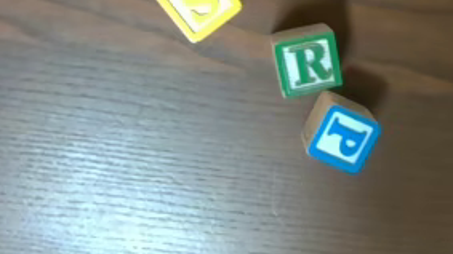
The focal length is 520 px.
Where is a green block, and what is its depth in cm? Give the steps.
Pixel: (306, 56)
Edge pixels: (301, 29), (313, 92)
Apparent span = √((313 - 301)² + (92 - 29)²) = 64 px
Actual span ≈ 3.1 cm
Distance from the camera = focal length · actual span / apparent span = 520 · 3.1 / 64 = 25.2 cm
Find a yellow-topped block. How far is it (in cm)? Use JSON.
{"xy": [199, 0], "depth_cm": 23.7}
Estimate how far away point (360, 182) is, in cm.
30.7
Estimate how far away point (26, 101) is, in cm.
27.2
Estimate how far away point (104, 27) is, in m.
0.266
